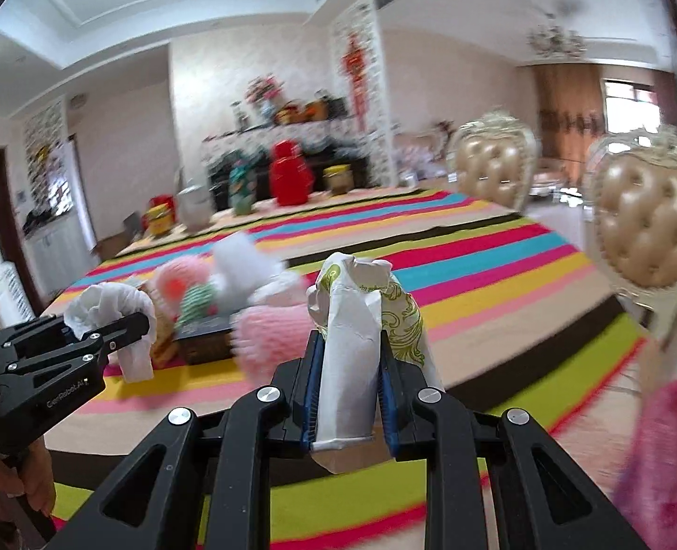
**Nearer to camera: the surface at column 125, row 222, or the crushed paper cup located at column 352, row 335? Answer in a sentence.**
The crushed paper cup located at column 352, row 335 is closer to the camera.

**How far from the crushed paper cup located at column 352, row 335 is the surface at column 509, row 432 (m)? Tell me briefly.**
About 0.063 metres, straight-line.

**Please tell me the depth of the surface at column 464, row 87 as seen from the camera. In m, please. Tell me briefly.**
Depth: 3.384 metres.

**What's the distance to the surface at column 388, row 240 from the camera position (m)? Tell me briefly.**
Approximately 0.579 metres.

**How far back from the lens is the surface at column 123, row 105 (m)? Tell me briefly.**
2.544 metres from the camera.

**The surface at column 284, row 329 is how far from the camera (m)? Tell me briefly.**
About 0.228 metres from the camera.

**does the surface at column 332, row 404 sit closer to the lens than the surface at column 509, row 432 does
Reply YES or NO.**
NO

